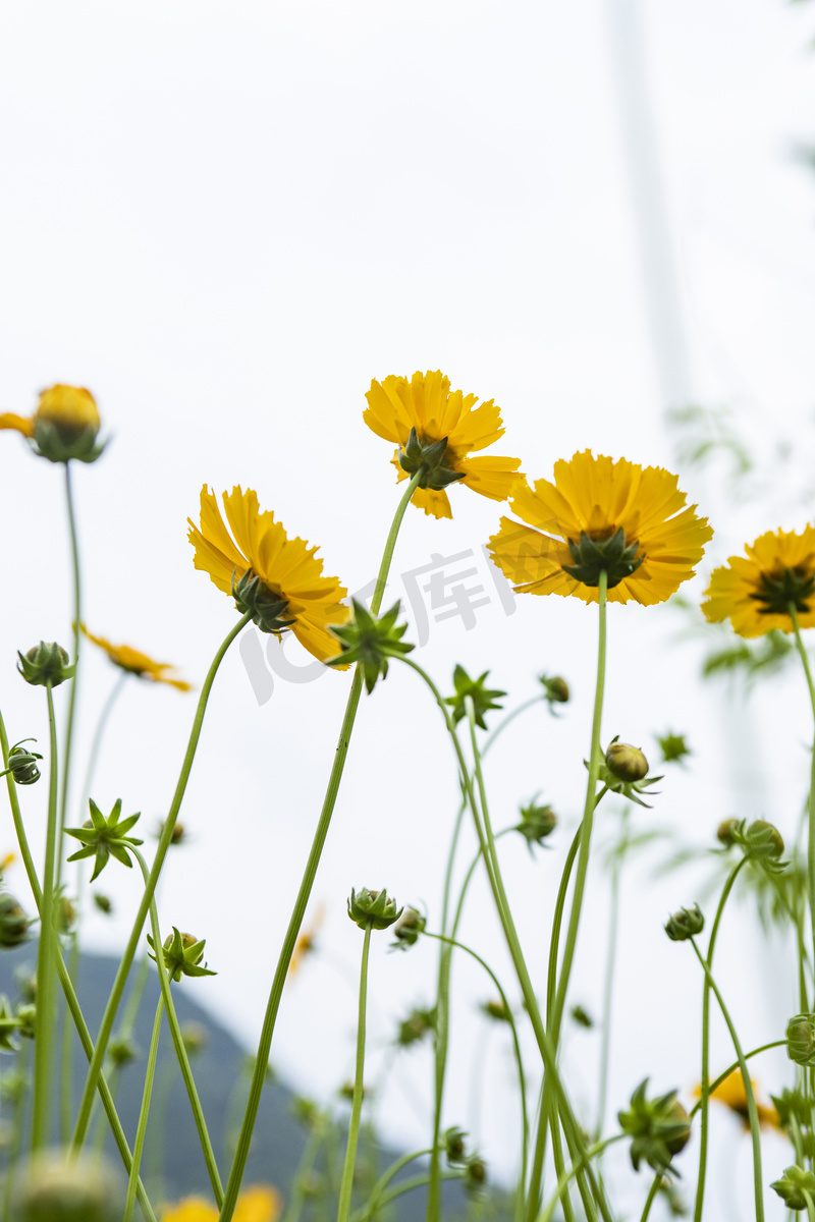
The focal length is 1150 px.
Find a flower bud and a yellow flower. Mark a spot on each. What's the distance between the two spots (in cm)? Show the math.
Flower bud: pixel (66, 424), depth ≈ 25.2 cm
Yellow flower: pixel (600, 533), depth ≈ 28.3 cm
Difference across the image ≈ 12.5 cm
Depth difference = 28.3 - 25.2 = 3.1 cm
Total distance = √(difference across the image² + depth difference²) = √(12.5² + 3.1²) = 12.9 cm
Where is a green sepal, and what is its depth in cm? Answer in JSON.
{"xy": [602, 558], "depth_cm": 28.2}
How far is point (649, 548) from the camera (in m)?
0.29
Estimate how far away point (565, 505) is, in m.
0.28
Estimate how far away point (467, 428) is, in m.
0.29
